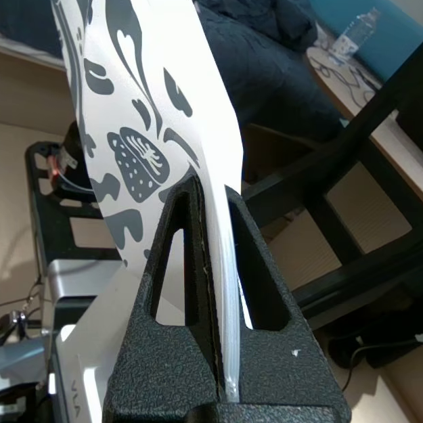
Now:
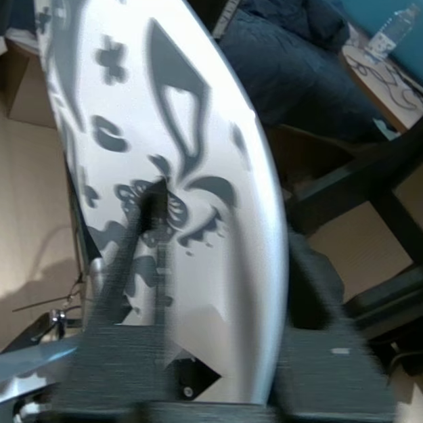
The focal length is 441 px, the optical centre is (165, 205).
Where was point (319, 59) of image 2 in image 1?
[287, 60]
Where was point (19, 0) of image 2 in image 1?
out of view
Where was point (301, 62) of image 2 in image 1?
[269, 63]
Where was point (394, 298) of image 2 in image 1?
[316, 298]
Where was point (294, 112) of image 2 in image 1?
[262, 112]
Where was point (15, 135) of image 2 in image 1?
out of view
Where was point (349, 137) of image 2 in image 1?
[316, 137]
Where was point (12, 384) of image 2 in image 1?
out of view
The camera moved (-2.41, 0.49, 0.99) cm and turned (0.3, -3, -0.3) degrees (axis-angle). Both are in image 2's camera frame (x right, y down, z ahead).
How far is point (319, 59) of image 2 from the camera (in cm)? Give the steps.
Same point in image 1: (287, 60)
Lens distortion: small
With the camera's turn undone = (287, 60) rotated by (-0.3, 3, 0.3) degrees = (313, 61)
Shift in x = 313 - 319 = -6 px, too small to triangulate
Depth by eye ≈ 171.2 cm
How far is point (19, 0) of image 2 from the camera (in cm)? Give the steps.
Same point in image 1: out of view, so can't triangulate
Depth by eye ≈ 115.7 cm
